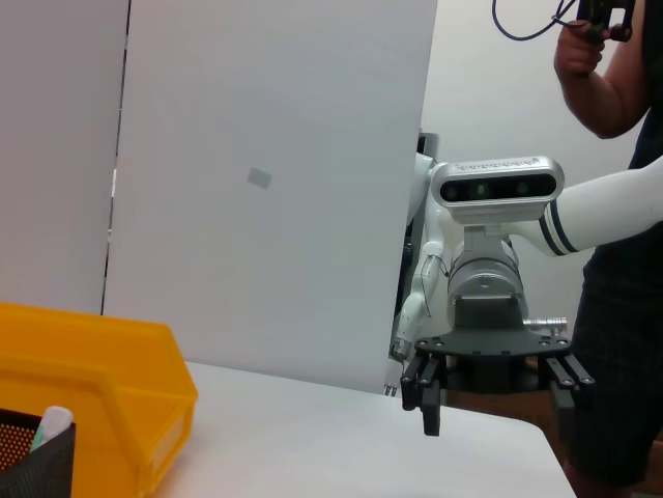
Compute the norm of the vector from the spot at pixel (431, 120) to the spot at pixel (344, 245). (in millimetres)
roughly 1678 millimetres
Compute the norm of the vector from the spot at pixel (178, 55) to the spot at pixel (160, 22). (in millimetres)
roughly 50 millimetres
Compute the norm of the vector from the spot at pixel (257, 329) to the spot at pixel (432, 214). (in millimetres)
roughly 1450 millimetres
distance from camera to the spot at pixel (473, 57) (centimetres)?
roughly 235.6 centimetres
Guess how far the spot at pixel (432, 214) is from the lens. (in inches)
roughly 87.1 inches
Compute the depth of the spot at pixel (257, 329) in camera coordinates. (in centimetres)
roughly 86.1 centimetres
